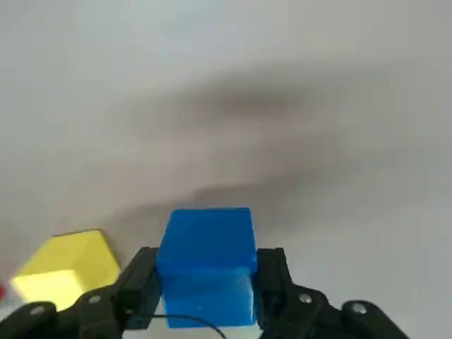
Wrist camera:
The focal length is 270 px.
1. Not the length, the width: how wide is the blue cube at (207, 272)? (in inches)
1.7 in.
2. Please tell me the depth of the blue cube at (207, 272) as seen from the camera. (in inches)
4.7 in.
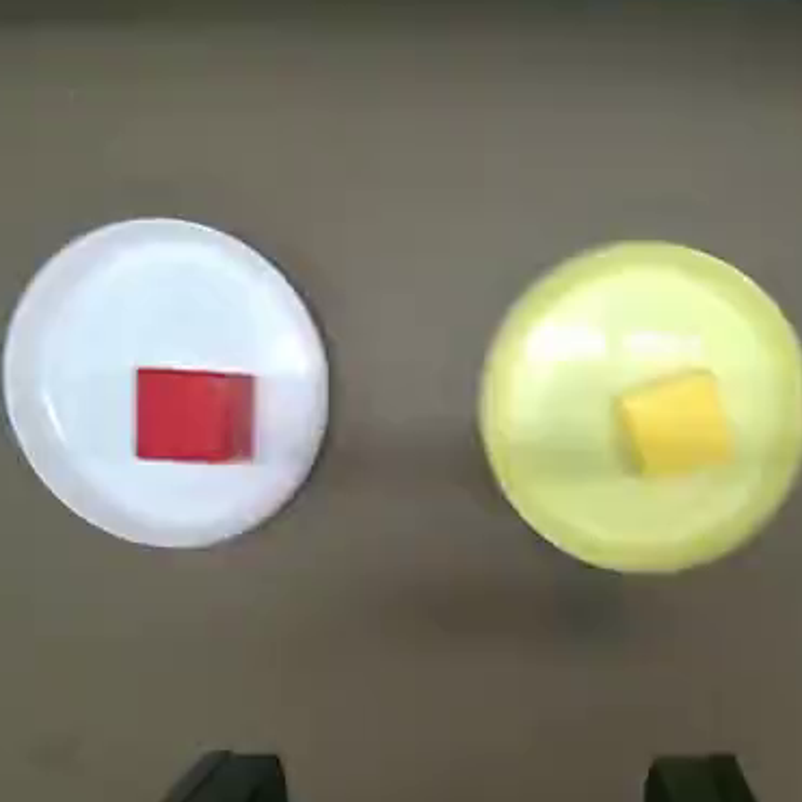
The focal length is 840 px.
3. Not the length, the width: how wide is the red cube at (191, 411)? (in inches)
2.3 in.
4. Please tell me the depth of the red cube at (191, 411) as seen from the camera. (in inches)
17.1 in.
